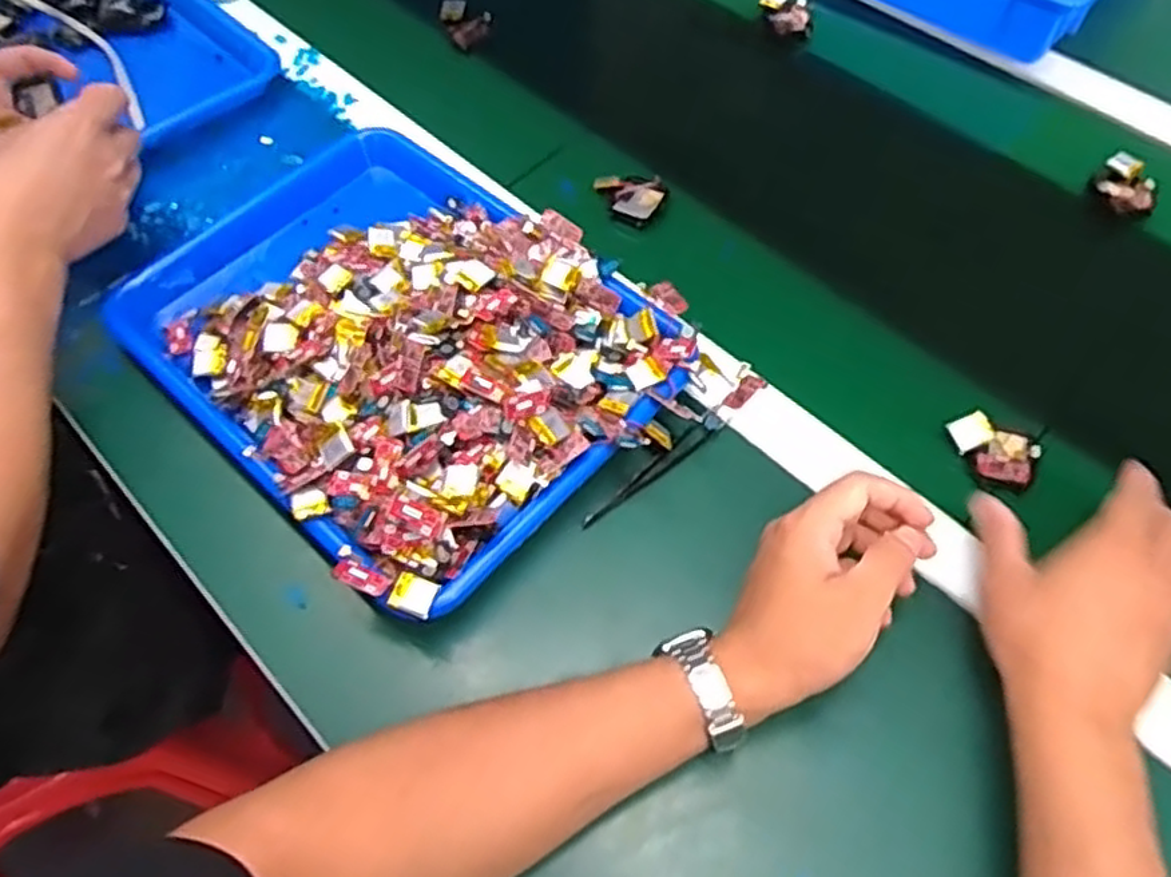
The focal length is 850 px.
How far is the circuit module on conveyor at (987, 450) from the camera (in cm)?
51.6
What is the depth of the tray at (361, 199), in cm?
55.0
